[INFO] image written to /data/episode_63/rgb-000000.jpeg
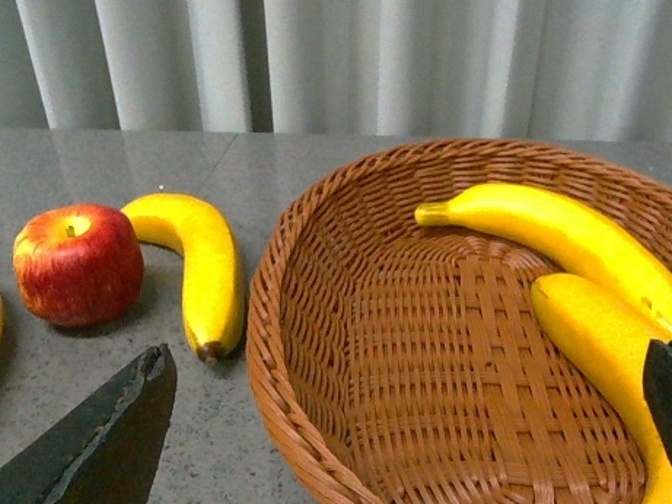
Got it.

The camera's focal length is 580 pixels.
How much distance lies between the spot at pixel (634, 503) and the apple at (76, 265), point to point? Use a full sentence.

The spot at pixel (634, 503) and the apple at (76, 265) are 30.0 cm apart.

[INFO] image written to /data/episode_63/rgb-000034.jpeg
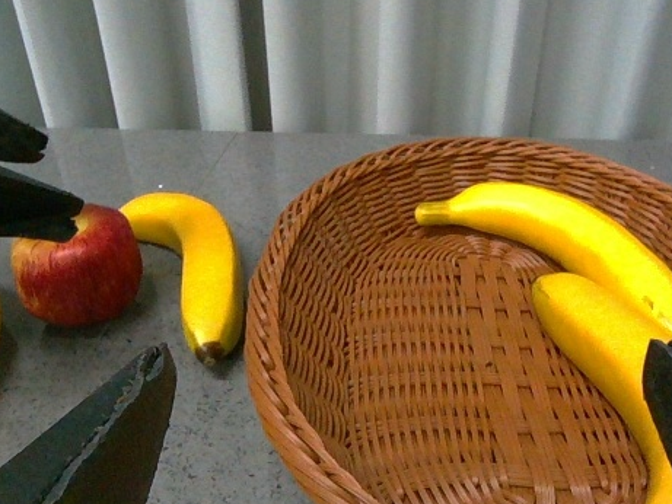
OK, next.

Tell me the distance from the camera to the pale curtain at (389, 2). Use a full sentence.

From the look of it, the pale curtain at (389, 2) is 55.9 cm from the camera.

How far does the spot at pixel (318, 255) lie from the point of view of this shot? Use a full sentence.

The spot at pixel (318, 255) has a depth from the camera of 34.4 cm.

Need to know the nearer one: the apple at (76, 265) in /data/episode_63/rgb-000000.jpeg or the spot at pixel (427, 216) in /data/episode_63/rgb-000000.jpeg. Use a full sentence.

Between the apple at (76, 265) in /data/episode_63/rgb-000000.jpeg and the spot at pixel (427, 216) in /data/episode_63/rgb-000000.jpeg, the one closer to the camera is the apple at (76, 265) in /data/episode_63/rgb-000000.jpeg.

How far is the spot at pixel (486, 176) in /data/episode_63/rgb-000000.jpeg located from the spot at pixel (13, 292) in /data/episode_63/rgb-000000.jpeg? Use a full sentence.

From the spot at pixel (486, 176) in /data/episode_63/rgb-000000.jpeg to the spot at pixel (13, 292) in /data/episode_63/rgb-000000.jpeg it is 33.6 cm.

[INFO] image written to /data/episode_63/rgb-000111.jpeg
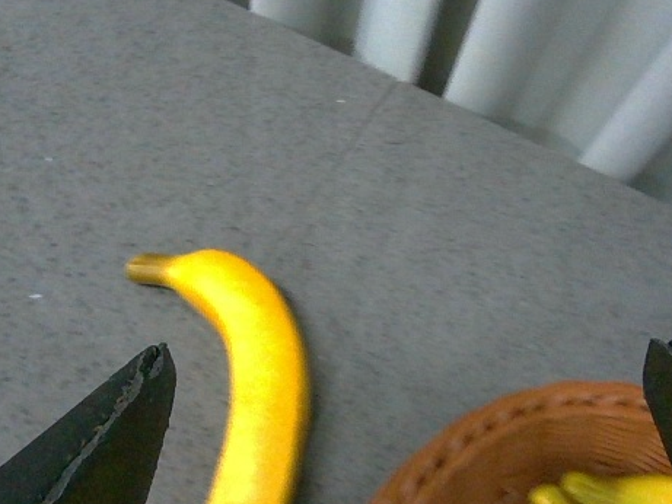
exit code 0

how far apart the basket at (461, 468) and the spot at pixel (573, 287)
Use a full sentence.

In the real scene, the basket at (461, 468) and the spot at pixel (573, 287) are separated by 16.9 cm, point to point.

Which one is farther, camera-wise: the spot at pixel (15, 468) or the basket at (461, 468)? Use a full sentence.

Looking at the spot at pixel (15, 468) and the basket at (461, 468), the one further back is the basket at (461, 468).

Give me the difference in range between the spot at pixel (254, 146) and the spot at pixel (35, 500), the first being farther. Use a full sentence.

Relative to the camera, the spot at pixel (254, 146) is deeper than the spot at pixel (35, 500) by 32.3 cm.

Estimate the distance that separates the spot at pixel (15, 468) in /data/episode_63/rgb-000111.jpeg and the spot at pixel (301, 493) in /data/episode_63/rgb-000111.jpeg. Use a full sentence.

From the spot at pixel (15, 468) in /data/episode_63/rgb-000111.jpeg to the spot at pixel (301, 493) in /data/episode_63/rgb-000111.jpeg it is 22.8 cm.

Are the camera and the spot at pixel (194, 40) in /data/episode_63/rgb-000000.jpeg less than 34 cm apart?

nope

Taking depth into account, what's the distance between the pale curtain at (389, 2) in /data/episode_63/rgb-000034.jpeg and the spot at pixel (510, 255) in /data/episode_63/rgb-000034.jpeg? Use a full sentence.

The estimated distance from the spot at pixel (510, 255) in /data/episode_63/rgb-000034.jpeg to the pale curtain at (389, 2) in /data/episode_63/rgb-000034.jpeg is 30.8 cm.

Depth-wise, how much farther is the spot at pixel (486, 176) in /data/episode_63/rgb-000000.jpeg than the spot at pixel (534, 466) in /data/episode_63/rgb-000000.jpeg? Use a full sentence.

The distance from the camera to the spot at pixel (486, 176) in /data/episode_63/rgb-000000.jpeg minus the distance to the spot at pixel (534, 466) in /data/episode_63/rgb-000000.jpeg comes out to 16.1 cm.

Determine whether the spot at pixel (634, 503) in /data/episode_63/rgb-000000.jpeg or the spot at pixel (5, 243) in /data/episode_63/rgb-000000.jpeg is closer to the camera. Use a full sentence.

Of the two, the spot at pixel (634, 503) in /data/episode_63/rgb-000000.jpeg and the spot at pixel (5, 243) in /data/episode_63/rgb-000000.jpeg, the one nearest the camera is the spot at pixel (634, 503) in /data/episode_63/rgb-000000.jpeg.

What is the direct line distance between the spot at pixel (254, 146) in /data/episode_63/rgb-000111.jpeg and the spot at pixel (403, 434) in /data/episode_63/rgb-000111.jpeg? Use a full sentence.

distance from the spot at pixel (254, 146) in /data/episode_63/rgb-000111.jpeg to the spot at pixel (403, 434) in /data/episode_63/rgb-000111.jpeg is roughly 20.8 cm

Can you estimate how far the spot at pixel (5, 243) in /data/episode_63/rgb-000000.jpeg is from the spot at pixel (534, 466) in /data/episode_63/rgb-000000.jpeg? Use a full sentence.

The direct distance between the spot at pixel (534, 466) in /data/episode_63/rgb-000000.jpeg and the spot at pixel (5, 243) in /data/episode_63/rgb-000000.jpeg works out to 39.8 cm.

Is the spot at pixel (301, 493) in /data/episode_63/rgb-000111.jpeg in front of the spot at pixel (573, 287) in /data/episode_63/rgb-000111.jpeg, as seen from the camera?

yep

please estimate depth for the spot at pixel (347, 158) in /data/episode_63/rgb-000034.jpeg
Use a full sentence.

From the look of it, the spot at pixel (347, 158) in /data/episode_63/rgb-000034.jpeg is 56.8 cm from the camera.

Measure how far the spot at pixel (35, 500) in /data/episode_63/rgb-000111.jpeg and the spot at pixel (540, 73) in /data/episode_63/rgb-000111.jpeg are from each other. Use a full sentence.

The vector from the spot at pixel (35, 500) in /data/episode_63/rgb-000111.jpeg to the spot at pixel (540, 73) in /data/episode_63/rgb-000111.jpeg has a length of 43.4 cm.

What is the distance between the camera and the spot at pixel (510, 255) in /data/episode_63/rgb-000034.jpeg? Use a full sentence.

From where the picture was taken, the spot at pixel (510, 255) in /data/episode_63/rgb-000034.jpeg is about 38.9 cm away.

